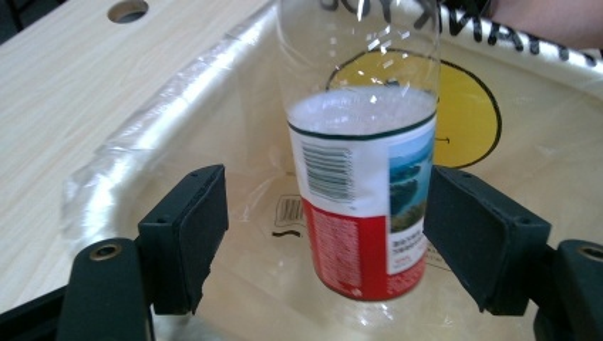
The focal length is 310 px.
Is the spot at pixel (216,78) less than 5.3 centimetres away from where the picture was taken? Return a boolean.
false
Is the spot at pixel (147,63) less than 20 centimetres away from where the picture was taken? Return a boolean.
false
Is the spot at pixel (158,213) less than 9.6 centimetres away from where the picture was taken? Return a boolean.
true
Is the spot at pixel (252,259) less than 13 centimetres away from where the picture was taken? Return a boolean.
false
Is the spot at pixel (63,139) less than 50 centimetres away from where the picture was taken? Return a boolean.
true
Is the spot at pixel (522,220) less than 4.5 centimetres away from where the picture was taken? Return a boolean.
false
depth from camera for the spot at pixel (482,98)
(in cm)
14.8 centimetres
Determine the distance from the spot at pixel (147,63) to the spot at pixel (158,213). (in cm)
32.0 centimetres
